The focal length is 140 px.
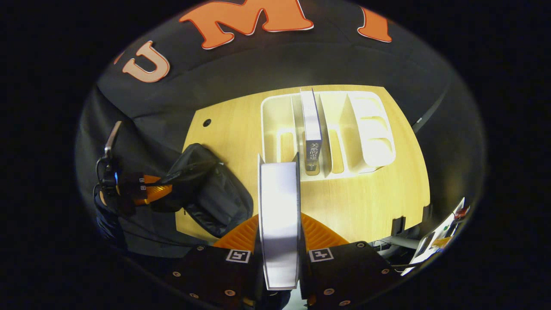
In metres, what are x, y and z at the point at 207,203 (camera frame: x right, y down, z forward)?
(-0.271, 0.195, 0.465)

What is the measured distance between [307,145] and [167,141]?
106.2cm

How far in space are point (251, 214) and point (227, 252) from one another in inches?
15.34

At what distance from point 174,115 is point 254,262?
3.261 feet

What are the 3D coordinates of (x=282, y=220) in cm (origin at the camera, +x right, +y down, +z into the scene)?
(0.5, 5.7, 10.3)

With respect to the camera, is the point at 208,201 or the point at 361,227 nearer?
the point at 361,227

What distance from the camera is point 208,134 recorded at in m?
0.63

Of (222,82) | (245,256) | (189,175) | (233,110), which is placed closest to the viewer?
(245,256)

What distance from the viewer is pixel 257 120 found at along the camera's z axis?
1.907 ft

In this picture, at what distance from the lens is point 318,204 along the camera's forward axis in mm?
407

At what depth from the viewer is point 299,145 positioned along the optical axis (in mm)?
491

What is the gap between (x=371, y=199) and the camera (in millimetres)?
366

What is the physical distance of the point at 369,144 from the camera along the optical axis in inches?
12.03

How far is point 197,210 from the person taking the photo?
1.553 feet

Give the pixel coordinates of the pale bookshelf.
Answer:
[327,129]

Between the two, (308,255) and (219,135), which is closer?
(308,255)

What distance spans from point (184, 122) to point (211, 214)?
761 millimetres

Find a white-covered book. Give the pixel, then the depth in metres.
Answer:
[279,215], 0.105 metres

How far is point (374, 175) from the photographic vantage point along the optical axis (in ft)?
1.27
